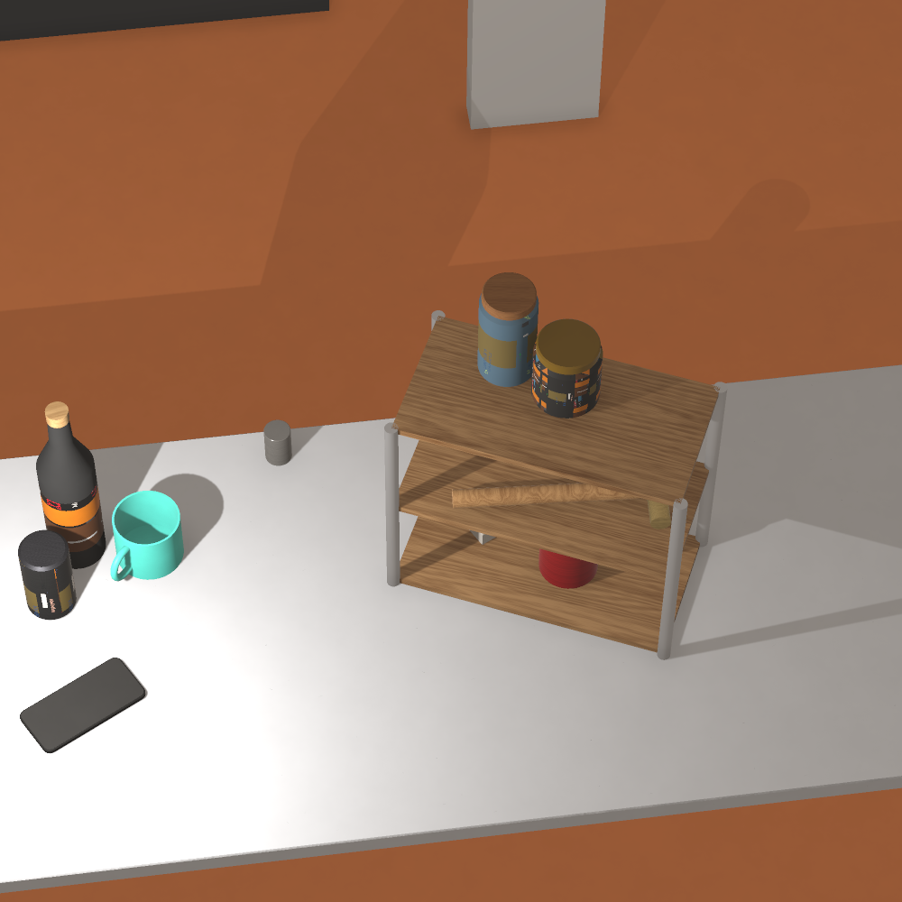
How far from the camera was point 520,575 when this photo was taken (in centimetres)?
415.6

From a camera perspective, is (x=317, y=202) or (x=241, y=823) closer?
(x=241, y=823)

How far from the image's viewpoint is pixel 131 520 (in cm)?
418.4

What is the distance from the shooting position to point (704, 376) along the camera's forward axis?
5.485 m

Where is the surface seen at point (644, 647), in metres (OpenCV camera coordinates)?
(0.256, 0.259, 4.094)

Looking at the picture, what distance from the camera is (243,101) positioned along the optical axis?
19.265 ft

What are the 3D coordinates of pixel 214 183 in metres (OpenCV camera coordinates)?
(-0.439, -0.496, 5.748)

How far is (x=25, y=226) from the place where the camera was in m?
5.682

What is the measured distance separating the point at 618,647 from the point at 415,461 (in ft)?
1.200

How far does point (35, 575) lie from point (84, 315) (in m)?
1.583

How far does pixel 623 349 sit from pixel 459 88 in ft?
2.282

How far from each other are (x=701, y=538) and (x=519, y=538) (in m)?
0.315

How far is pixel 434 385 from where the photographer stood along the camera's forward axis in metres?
3.927

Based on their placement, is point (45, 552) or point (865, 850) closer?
point (45, 552)

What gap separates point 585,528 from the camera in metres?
3.999

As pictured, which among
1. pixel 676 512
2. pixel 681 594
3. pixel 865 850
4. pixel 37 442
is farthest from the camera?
pixel 37 442

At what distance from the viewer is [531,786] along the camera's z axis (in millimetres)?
3973
